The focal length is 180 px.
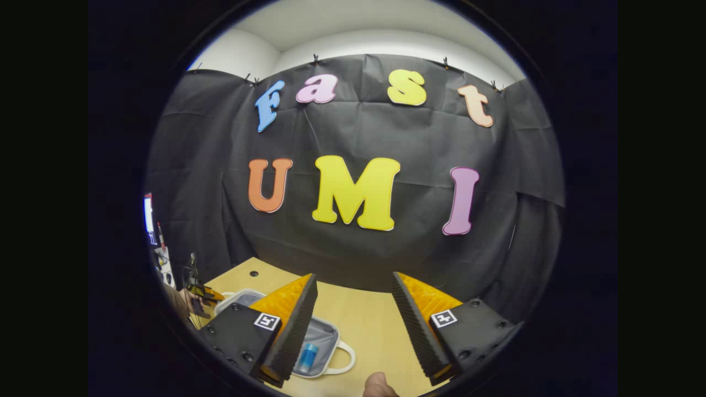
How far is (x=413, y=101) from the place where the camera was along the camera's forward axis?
61.3 centimetres

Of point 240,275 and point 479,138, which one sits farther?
point 240,275

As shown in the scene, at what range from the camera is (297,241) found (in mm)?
838

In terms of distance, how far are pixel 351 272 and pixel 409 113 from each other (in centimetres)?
84.0

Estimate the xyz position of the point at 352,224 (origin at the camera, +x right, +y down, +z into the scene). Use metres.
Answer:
(0.007, 0.041, 0.748)

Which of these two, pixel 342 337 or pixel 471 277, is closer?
pixel 342 337

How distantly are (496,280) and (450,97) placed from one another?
106.0 centimetres

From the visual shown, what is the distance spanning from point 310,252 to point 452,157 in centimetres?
79.0

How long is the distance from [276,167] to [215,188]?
21.72 inches

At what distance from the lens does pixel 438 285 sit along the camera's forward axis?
71.3cm

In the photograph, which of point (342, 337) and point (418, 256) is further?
point (418, 256)

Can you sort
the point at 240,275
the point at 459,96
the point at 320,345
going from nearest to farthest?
the point at 320,345 < the point at 459,96 < the point at 240,275

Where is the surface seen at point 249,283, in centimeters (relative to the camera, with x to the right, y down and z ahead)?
(-48.7, 37.0, 70.9)

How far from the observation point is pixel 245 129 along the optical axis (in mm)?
894

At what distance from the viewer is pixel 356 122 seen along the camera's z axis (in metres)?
0.685

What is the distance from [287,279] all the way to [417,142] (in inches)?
36.40

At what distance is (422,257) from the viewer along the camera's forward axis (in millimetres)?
705

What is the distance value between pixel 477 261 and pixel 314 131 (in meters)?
1.024

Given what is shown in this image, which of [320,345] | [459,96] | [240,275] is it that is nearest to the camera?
[320,345]

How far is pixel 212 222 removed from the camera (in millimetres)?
961

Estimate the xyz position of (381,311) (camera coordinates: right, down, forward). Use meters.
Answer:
(0.129, 0.456, 0.644)

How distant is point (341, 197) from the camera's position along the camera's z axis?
2.436 ft

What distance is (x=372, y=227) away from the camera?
72.5 cm
